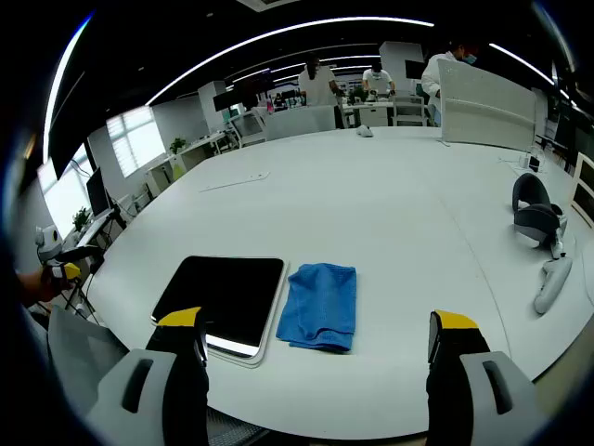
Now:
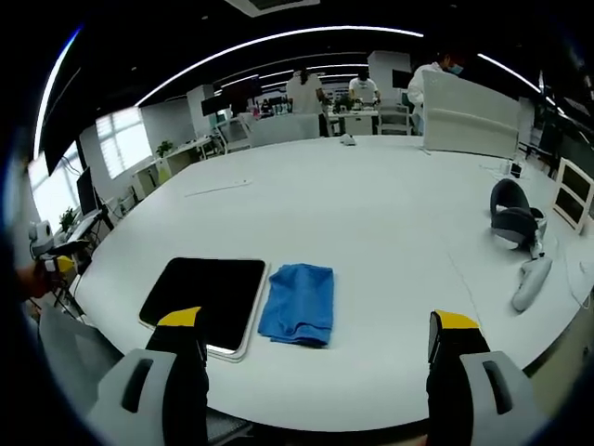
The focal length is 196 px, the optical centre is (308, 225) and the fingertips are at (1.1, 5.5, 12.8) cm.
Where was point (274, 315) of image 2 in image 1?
[294, 319]
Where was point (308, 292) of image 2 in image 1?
[330, 294]
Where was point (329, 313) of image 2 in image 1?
[351, 316]
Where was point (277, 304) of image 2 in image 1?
[296, 306]
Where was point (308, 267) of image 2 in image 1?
[330, 266]
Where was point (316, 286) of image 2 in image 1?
[338, 287]
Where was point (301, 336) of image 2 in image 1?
[323, 342]
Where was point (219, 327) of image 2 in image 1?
[235, 330]
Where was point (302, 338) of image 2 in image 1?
[323, 344]
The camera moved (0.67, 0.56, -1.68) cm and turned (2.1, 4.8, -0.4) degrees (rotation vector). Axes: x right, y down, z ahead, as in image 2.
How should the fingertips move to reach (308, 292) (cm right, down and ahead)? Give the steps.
Match in image 1: (330, 294)
Lens distortion: small
Corrected for the turn = (330, 294) rotated by (-2.1, -4.8, 0.4) degrees = (313, 302)
Shift in y = 302 - 292 = 10 px
Pixels from centre = 302 - 225 = 77 px
Depth = (focal length · move down - pixels from centre · move ahead) / shift = (196 · 0.56 - 77 · (-1.68)) / 10 = (109.76 - (-129.36)) / 10 = 239.12 / 10 = 23.9 cm
Right of the camera ≈ 0.1 cm
Down from the camera ≈ 8.4 cm
From the fingertips = (right, down, depth) - fingertips = (0.1, 8.4, 23.9) - (1.1, 5.5, 12.8) = (-1.0, 2.9, 11.1) cm
Would closing now pinch that exact spot? no
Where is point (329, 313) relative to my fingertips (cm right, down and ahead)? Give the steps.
Match in image 1: (351, 316)
Lens distortion: too large to triangulate
Depth ≈ 21.3 cm
Right of the camera ≈ 2.4 cm
Down from the camera ≈ 10.3 cm
From the fingertips = (right, down, depth) - fingertips = (2.4, 10.3, 21.3) - (1.1, 5.5, 12.8) = (1.3, 4.8, 8.5) cm
Would closing now pinch that exact spot? no
